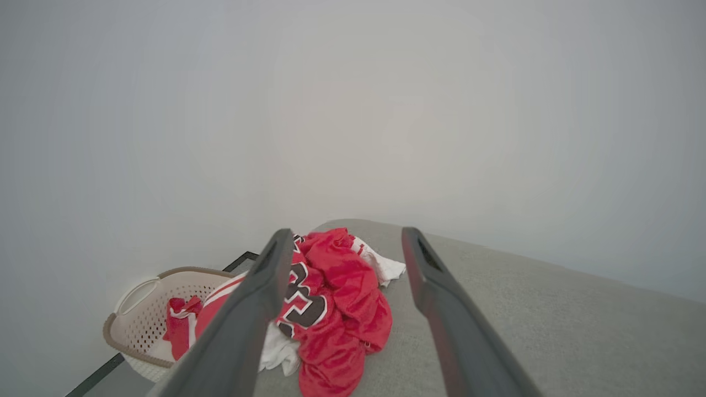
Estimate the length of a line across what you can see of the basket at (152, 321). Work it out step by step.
Physical span ≈ 24.6 cm
Opposite edges: (126, 360), (191, 267)
Span in the image = √((191 - 126)² + (360 - 267)²) = 113 px
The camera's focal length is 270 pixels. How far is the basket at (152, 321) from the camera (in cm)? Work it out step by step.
Depth = focal length · physical span / span in the image = 270 · 24.6 / 113 = 58.8 cm
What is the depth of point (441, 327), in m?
0.069
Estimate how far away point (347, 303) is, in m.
0.269
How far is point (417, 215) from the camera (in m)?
0.680
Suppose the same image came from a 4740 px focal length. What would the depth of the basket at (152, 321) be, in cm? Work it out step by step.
Depth = focal length · physical span / span in the image = 4740 · 24.6 / 113 = 1031.9 cm
